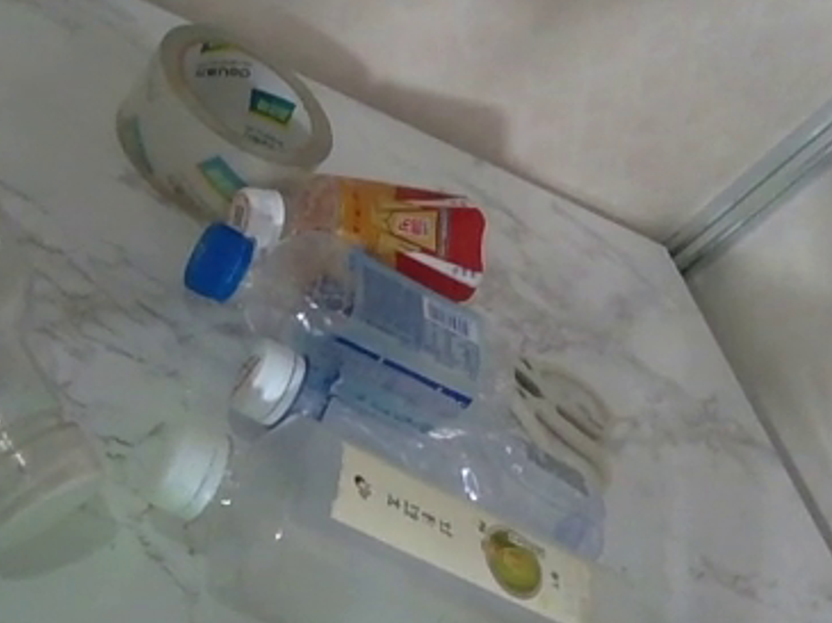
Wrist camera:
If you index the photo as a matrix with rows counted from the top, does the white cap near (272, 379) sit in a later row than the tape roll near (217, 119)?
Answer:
Yes.
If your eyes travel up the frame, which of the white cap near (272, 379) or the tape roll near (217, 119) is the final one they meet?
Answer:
The tape roll.
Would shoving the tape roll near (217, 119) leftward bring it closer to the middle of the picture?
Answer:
No.
